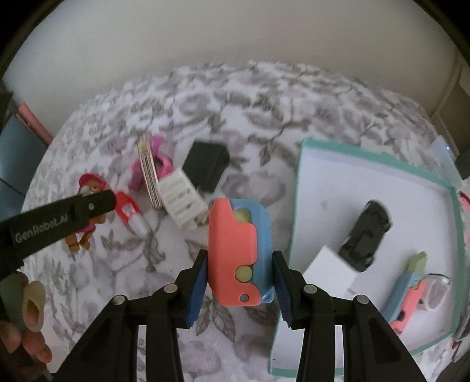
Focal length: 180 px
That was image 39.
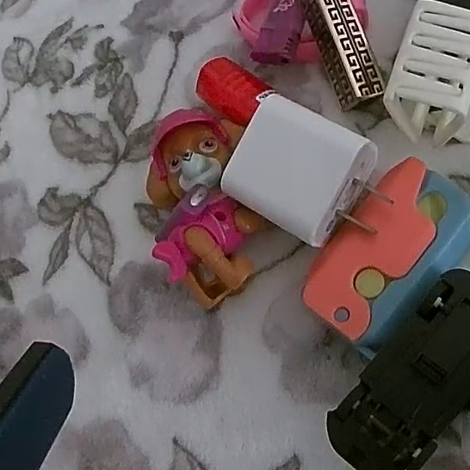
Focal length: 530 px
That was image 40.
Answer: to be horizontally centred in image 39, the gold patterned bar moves right.
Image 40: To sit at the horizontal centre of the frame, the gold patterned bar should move left.
